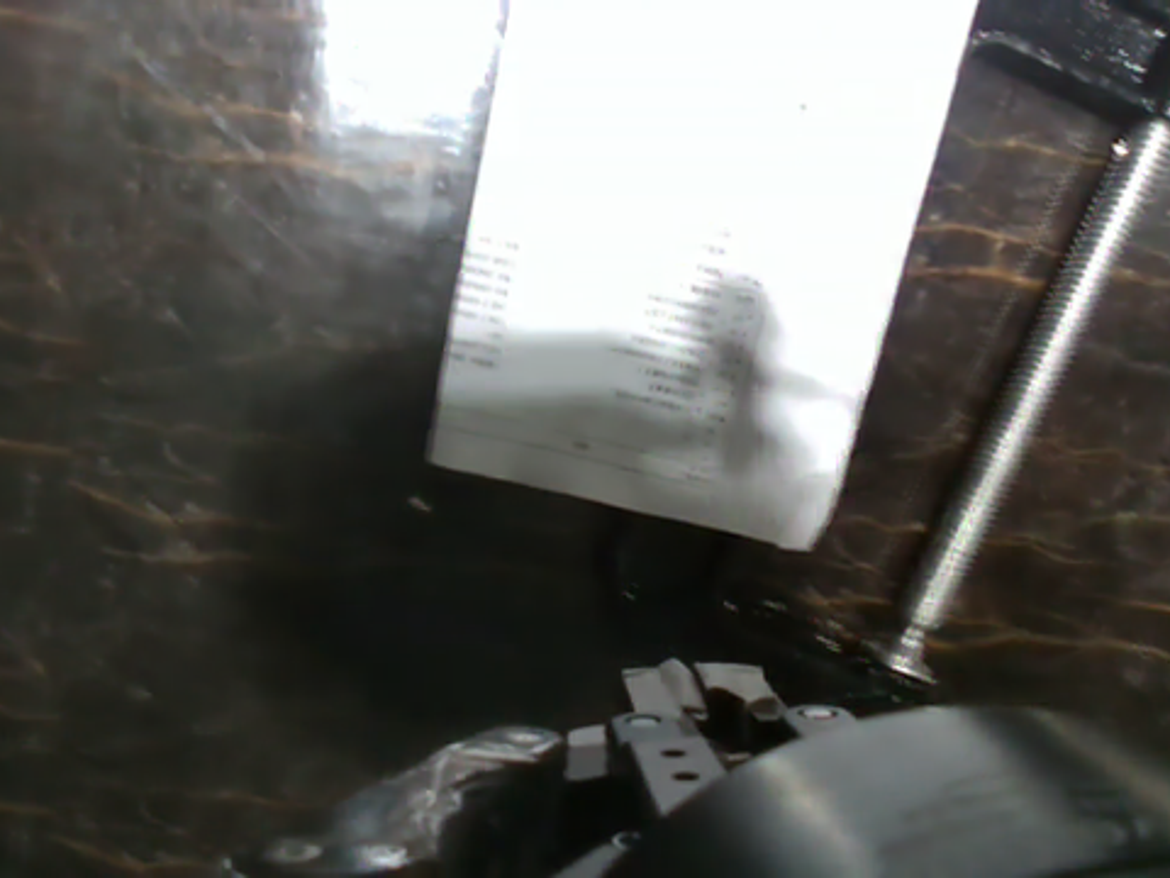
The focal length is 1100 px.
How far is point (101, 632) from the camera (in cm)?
42.5
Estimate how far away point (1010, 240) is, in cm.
41.0
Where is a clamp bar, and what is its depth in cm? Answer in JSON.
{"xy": [1044, 389], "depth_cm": 40.8}
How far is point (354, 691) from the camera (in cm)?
43.6
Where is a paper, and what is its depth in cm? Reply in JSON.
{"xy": [705, 245], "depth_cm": 39.5}
